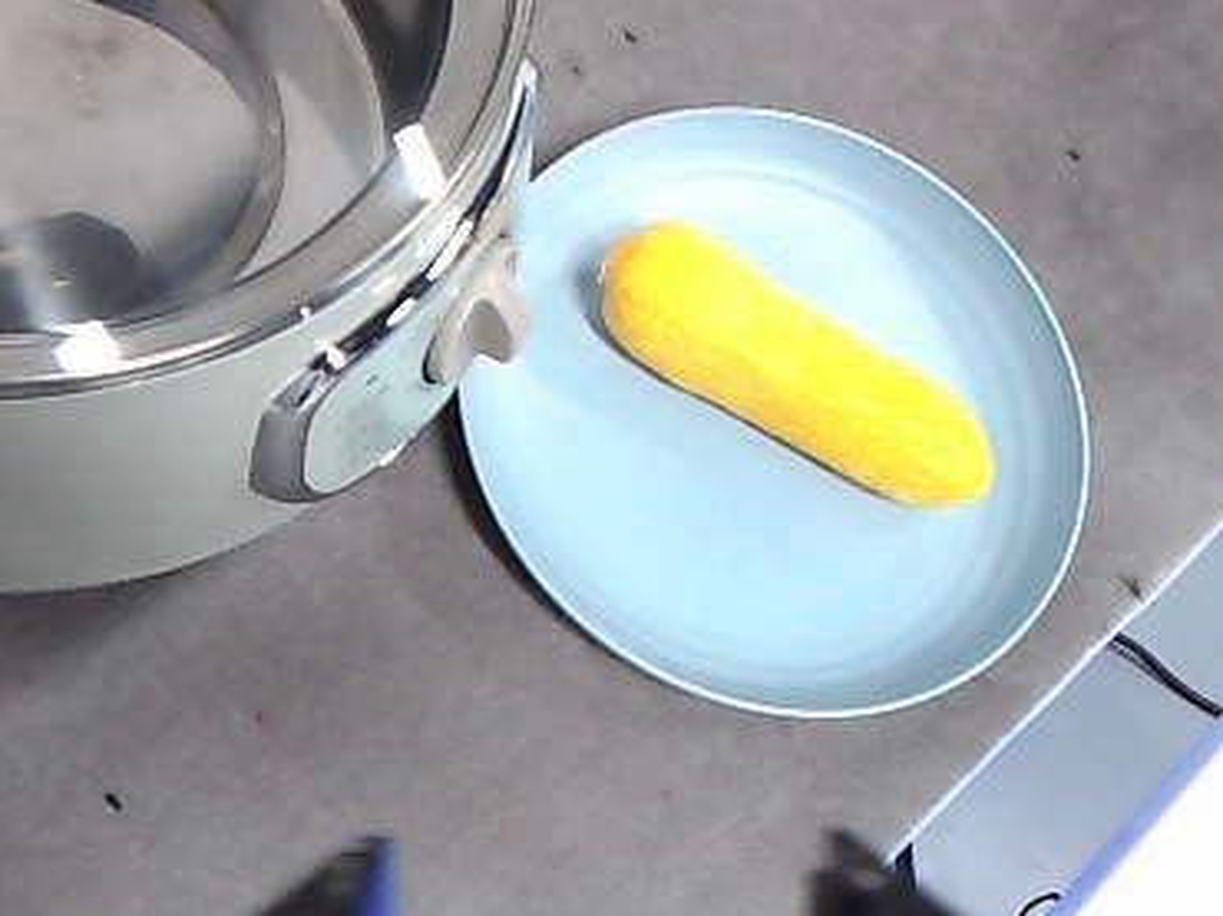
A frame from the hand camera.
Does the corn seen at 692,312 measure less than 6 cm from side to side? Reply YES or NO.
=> YES
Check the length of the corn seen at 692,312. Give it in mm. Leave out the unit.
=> 133
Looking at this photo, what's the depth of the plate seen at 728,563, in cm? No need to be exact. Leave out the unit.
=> 45
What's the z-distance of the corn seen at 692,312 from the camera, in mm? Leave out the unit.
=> 445
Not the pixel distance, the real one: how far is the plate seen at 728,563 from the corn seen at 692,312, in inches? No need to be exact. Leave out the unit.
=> 3
